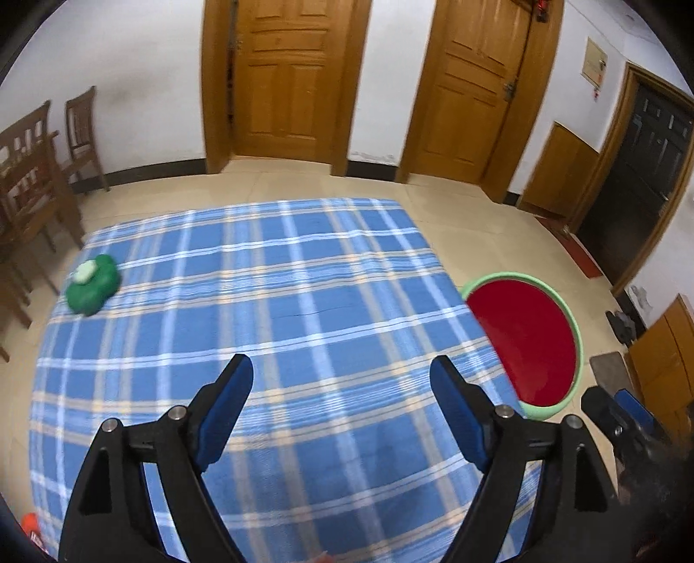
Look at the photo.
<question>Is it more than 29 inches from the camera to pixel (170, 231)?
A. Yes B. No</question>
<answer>B</answer>
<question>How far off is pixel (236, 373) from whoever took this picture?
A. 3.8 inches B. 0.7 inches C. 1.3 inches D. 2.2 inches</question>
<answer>A</answer>
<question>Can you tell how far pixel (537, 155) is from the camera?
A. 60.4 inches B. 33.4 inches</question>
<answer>A</answer>
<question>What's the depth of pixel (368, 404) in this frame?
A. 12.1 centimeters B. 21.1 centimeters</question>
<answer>B</answer>
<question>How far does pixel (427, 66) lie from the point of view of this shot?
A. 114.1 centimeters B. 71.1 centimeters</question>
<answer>A</answer>
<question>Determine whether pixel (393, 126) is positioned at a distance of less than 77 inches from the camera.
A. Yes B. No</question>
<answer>A</answer>
